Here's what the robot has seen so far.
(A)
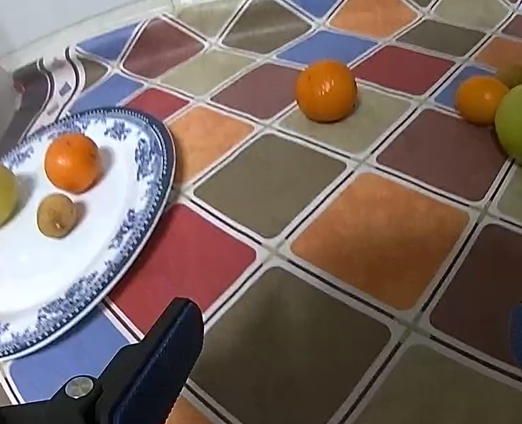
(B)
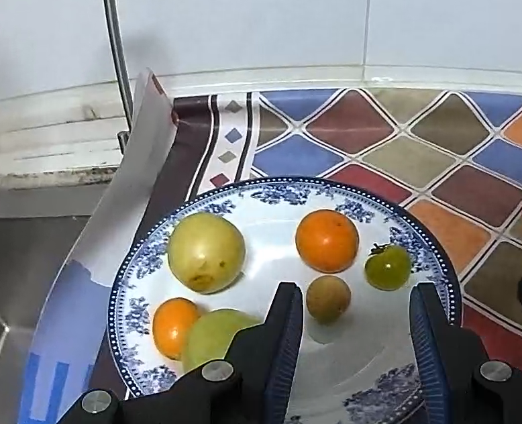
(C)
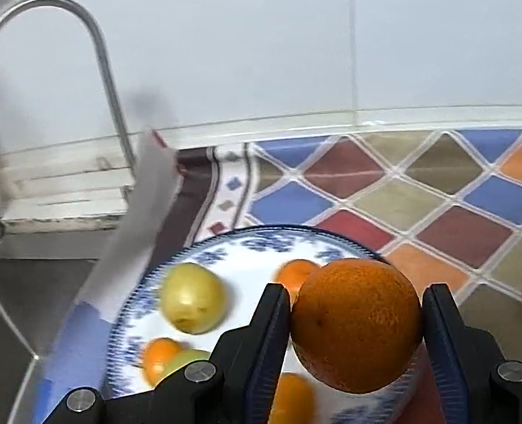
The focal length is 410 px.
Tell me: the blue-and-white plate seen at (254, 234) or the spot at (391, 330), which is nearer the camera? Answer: Looks like the spot at (391, 330).
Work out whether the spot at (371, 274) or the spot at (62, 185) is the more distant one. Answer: The spot at (62, 185) is further away.
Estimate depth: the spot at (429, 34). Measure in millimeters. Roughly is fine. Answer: Roughly 365 millimetres from the viewpoint.
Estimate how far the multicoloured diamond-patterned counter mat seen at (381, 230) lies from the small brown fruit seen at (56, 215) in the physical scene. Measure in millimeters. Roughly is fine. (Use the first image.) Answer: 189 millimetres or so.
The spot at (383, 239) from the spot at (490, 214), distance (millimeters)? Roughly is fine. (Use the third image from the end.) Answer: I'd say 58 millimetres.
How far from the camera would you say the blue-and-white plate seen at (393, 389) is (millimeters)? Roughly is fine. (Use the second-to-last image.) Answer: 189 millimetres, roughly.
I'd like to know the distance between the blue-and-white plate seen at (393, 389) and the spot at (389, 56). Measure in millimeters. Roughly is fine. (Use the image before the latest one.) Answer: 331 millimetres
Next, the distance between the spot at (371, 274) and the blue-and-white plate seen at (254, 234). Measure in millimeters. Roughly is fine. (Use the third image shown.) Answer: My estimate is 251 millimetres.
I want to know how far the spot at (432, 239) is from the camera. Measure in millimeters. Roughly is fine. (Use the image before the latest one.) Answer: Somewhere near 263 millimetres.
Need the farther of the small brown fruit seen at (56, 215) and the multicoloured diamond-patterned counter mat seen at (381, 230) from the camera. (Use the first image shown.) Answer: The small brown fruit sits farther back.
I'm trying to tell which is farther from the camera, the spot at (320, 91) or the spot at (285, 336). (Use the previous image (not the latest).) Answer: The more distant is the spot at (320, 91).
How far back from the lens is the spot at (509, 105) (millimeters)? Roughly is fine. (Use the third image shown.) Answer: 395 millimetres or so.
